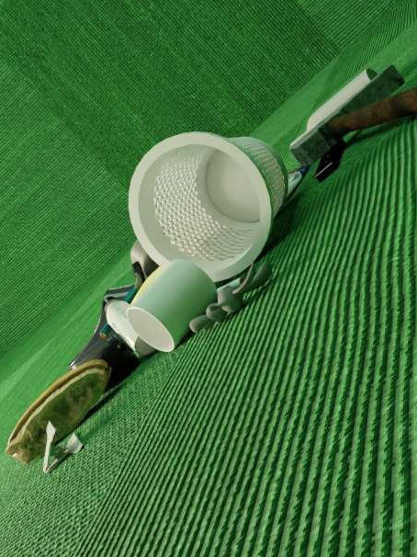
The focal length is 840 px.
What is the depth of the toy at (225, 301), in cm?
92.2
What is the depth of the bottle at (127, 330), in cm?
113.1
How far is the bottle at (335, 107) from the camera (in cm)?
144.0
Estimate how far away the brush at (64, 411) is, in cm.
110.0
